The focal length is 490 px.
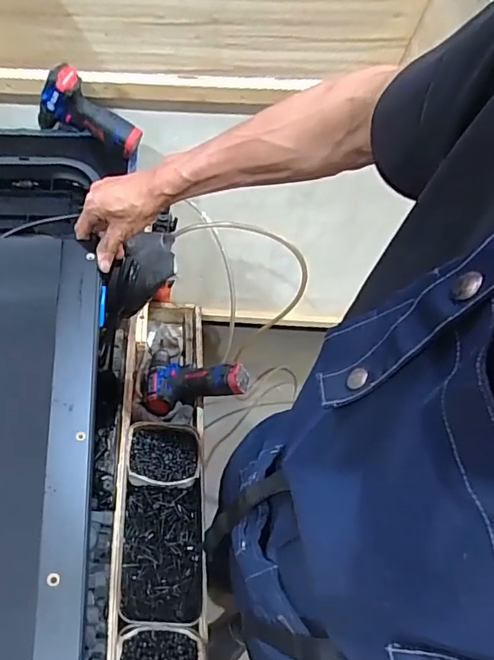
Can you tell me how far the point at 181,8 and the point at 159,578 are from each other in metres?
1.483

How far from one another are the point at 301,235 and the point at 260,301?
248 mm

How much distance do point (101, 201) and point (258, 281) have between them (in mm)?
954

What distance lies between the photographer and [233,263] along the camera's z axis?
1444 millimetres

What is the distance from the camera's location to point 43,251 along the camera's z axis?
2.035 feet

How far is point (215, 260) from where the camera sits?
56.45 inches

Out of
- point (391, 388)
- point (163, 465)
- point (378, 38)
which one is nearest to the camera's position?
point (391, 388)

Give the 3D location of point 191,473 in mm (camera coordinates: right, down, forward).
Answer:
(-101, 244, 783)

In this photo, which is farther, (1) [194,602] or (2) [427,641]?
(1) [194,602]

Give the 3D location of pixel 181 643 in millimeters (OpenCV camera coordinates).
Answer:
(-95, 456, 639)

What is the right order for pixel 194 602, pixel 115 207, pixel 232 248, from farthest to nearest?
1. pixel 232 248
2. pixel 194 602
3. pixel 115 207

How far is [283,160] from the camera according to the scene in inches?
21.12

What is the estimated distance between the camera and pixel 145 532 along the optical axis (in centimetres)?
72.6

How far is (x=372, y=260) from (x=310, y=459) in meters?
1.237

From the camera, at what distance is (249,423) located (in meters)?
1.548

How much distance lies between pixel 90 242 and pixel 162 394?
1.103ft

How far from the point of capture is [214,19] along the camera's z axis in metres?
1.551

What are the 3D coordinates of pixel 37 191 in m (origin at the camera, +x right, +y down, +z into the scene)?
(-0.336, -0.208, 0.747)

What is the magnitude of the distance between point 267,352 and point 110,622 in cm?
111.6

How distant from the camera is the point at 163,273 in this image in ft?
2.441

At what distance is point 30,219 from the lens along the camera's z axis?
69.4 cm

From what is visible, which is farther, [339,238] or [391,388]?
[339,238]
